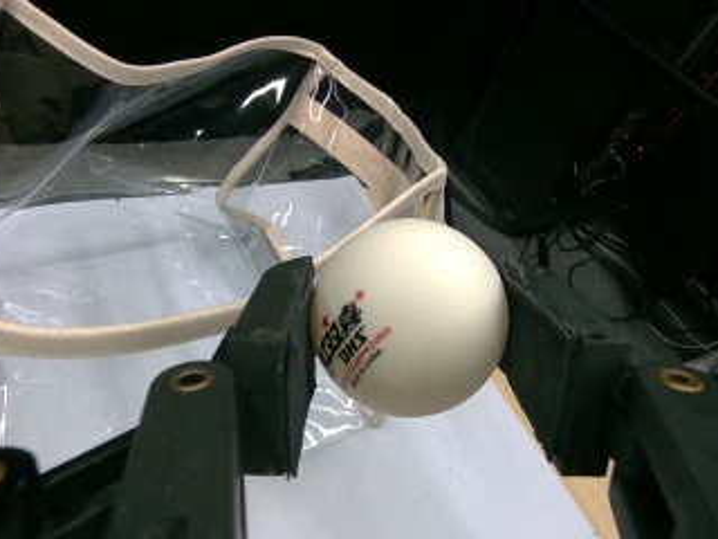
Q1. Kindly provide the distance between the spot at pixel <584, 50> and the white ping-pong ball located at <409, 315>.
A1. 56.9 inches

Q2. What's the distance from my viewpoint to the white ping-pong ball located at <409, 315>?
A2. 3.3 inches

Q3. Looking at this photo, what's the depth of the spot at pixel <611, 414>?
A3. 2.8 inches

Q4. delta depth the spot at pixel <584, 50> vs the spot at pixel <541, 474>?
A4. 35.1 inches

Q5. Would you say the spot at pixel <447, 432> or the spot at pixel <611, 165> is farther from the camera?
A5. the spot at pixel <611, 165>

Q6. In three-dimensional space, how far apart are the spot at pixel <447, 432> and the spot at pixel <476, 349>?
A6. 12.4 inches

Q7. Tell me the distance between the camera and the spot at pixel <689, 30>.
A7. 57.7 inches

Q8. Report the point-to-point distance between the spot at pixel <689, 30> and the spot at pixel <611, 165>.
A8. 18.4 inches

